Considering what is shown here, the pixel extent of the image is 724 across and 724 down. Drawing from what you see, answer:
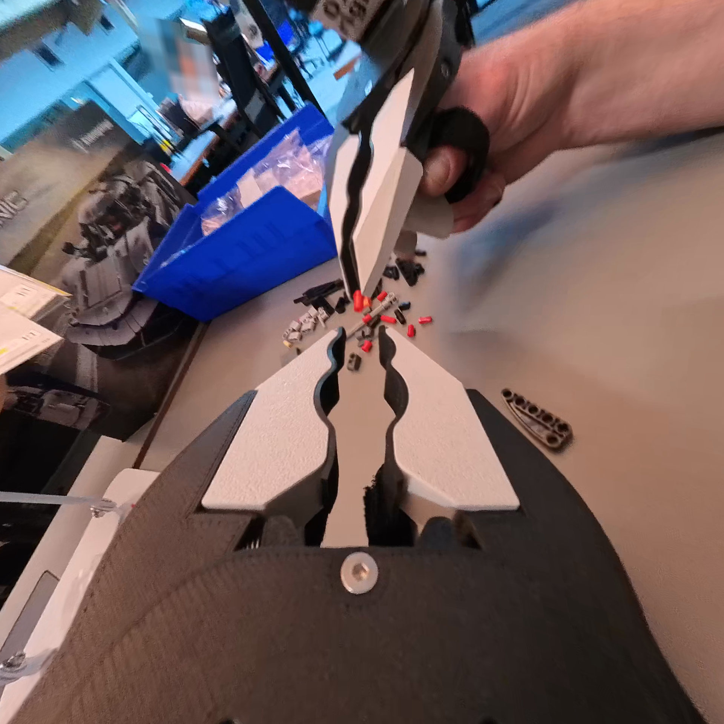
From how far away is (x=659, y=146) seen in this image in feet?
0.689

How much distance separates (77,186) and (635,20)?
0.560 metres

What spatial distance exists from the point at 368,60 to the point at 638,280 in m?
0.199

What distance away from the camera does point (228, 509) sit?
6.3 cm

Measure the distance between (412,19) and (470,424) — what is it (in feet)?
0.611

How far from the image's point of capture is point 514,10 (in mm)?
2106

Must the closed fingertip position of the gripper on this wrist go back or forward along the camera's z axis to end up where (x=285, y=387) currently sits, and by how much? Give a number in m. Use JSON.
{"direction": "back", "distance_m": 0.056}

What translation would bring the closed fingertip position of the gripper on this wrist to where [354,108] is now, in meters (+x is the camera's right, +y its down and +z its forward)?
(-0.004, -0.127, 0.018)

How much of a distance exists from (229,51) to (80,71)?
5.631 metres

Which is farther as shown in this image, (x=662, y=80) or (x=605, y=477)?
(x=662, y=80)

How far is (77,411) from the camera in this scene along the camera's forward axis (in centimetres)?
37.0

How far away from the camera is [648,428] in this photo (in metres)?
0.141

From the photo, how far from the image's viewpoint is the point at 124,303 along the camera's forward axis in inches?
16.15

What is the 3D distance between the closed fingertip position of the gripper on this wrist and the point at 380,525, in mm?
119

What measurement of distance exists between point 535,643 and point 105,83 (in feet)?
25.516

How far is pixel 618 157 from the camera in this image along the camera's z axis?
0.224 meters

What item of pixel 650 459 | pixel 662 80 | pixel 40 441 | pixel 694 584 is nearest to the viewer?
pixel 694 584

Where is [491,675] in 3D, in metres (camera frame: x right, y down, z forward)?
(0.017, 0.041, 0.039)

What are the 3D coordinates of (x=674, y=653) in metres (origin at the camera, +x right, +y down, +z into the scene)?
(0.111, 0.104, 0.108)

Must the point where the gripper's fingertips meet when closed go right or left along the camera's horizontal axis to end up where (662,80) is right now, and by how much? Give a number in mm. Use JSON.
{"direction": "right", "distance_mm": 165}

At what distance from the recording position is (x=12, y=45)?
4.350 m

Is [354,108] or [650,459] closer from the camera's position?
[650,459]

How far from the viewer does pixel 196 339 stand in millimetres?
469

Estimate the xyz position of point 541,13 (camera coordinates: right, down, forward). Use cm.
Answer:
(95.8, -185.7, 162.0)

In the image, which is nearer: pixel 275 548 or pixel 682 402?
pixel 275 548

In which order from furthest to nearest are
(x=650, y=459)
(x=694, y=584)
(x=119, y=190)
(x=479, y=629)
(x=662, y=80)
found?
(x=119, y=190)
(x=662, y=80)
(x=650, y=459)
(x=694, y=584)
(x=479, y=629)

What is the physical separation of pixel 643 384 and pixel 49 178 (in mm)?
608
